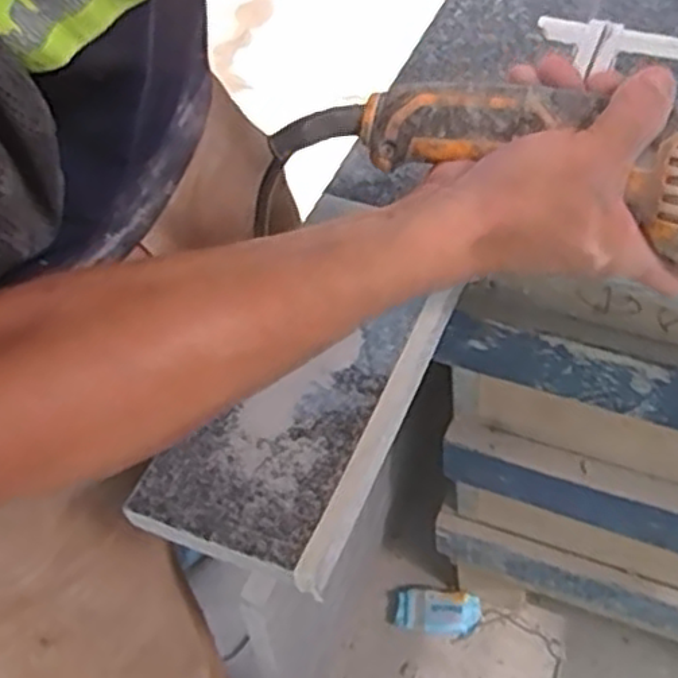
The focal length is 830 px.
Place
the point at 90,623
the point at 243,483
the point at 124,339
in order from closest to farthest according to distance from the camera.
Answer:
the point at 124,339, the point at 243,483, the point at 90,623

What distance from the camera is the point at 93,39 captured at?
33.5 cm

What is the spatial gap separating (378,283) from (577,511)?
0.489m

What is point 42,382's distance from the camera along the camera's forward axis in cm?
30.5

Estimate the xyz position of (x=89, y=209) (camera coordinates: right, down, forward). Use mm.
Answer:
(-123, -65, 432)

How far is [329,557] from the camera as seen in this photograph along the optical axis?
1.225 ft

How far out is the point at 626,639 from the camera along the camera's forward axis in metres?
1.023

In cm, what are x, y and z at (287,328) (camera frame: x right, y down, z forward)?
(-1.9, -0.4, 32.7)

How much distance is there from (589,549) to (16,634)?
57.3 centimetres

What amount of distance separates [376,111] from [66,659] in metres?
0.401

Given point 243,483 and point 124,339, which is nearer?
point 124,339

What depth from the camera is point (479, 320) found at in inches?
22.51

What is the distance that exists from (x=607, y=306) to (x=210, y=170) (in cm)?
28.8

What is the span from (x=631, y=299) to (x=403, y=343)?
0.185m

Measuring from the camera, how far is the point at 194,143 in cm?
56.5

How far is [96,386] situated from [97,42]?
5.45 inches

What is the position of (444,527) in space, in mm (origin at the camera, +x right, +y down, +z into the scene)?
(119, 210, 918)

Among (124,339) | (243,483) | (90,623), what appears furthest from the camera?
(90,623)

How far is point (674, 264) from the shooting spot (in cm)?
36.1

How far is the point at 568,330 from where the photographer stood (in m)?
0.554

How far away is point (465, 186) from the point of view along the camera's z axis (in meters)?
0.338
